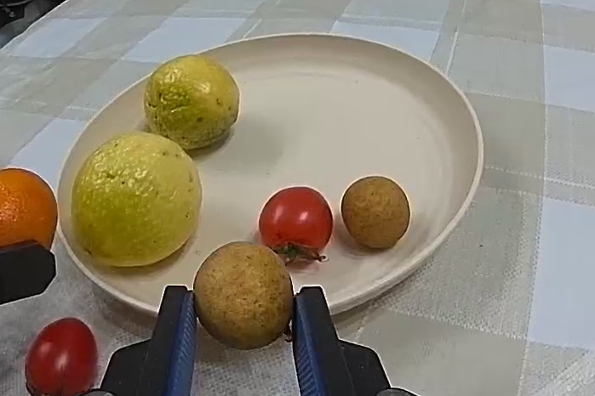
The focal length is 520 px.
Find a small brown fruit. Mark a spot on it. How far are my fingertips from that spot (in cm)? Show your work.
Where the fingertips would meet: at (246, 321), depth ≈ 12.9 cm
Small brown fruit: at (375, 209), depth ≈ 19.8 cm
Ahead = object depth - fingertip depth = 19.8 - 12.9 = 6.9 cm
Right of the fingertips ≈ 5.1 cm
Down from the fingertips ≈ -2.4 cm
Straight-line distance = √(ahead² + right² + down²) = √(6.9² + 5.1² + (-2.4)²) = 8.9 cm
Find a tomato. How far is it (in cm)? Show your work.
Position in the image: (294, 221)
Edge pixels: (259, 223), (333, 223)
Size in the image = 333 - 259 = 74 px
Actual size ≈ 3.0 cm
Distance from the camera = focal length × actual size / size in the image = 520 × 3.0 / 74 = 21.1 cm
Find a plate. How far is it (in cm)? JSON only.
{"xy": [333, 110], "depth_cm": 28.6}
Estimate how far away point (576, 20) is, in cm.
34.2
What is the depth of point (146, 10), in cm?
47.3
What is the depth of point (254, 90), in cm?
31.5
